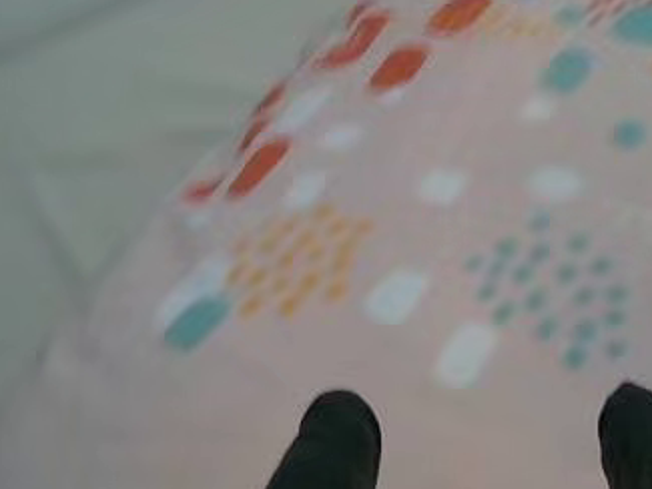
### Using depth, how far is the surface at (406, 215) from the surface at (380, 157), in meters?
About 0.037 m.

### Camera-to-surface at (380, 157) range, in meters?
It's roughly 0.338 m from the lens.

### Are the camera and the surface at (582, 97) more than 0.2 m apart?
yes

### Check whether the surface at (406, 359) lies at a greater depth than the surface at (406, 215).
no

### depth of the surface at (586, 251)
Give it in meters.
It's roughly 0.284 m from the lens.

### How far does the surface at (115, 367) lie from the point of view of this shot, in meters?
About 0.309 m.

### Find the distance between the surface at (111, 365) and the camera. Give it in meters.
Around 0.311 m.

